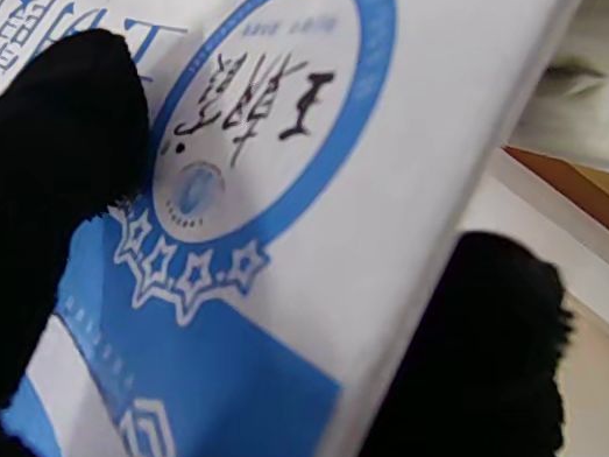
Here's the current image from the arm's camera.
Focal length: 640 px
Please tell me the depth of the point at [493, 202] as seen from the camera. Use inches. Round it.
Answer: 22 inches from the camera.
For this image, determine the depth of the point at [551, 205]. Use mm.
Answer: It's about 572 millimetres away.
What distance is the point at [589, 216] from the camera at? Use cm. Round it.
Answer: It's 58 centimetres away.
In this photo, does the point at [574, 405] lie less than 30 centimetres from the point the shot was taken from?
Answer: No
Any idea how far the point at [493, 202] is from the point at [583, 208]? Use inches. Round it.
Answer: Approximately 3 inches.
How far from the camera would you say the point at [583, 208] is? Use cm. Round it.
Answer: 58 centimetres.
